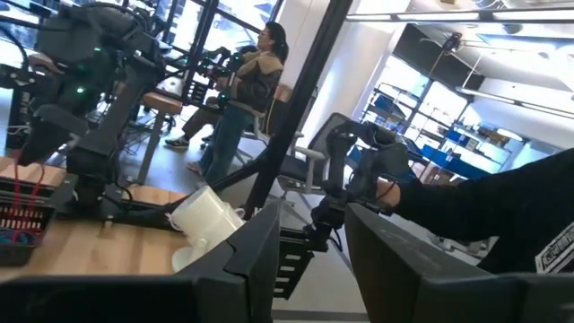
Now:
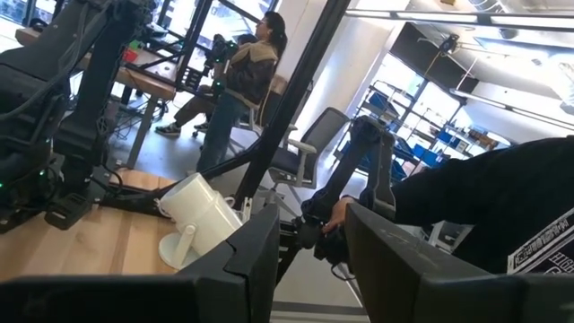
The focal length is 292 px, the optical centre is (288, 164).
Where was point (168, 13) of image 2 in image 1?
[172, 30]
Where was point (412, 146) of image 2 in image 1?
[420, 147]
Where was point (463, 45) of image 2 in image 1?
[466, 42]
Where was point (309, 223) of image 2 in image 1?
[321, 230]
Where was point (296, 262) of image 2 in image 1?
[309, 270]
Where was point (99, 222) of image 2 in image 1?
[112, 238]
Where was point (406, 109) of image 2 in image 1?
[413, 109]
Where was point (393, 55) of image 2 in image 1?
[396, 57]
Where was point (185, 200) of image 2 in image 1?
[195, 213]
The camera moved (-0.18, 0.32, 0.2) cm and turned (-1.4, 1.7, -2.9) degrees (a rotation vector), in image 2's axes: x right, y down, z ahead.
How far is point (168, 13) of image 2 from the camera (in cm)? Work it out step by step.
Same point in image 1: (172, 30)
Lens distortion: small
Without the rotation = (172, 30) rotated by (1.4, -1.7, 2.9) degrees = (168, 13)
Parallax in x = 168 − 168 = 0 px, too small to triangulate
Depth ≈ 295.8 cm
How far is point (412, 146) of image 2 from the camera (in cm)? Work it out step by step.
Same point in image 1: (420, 147)
Lens distortion: small
Without the rotation = (420, 147) rotated by (1.4, -1.7, 2.9) degrees = (411, 147)
Parallax in x = 411 − 412 = -1 px, too small to triangulate
Depth ≈ 511.5 cm
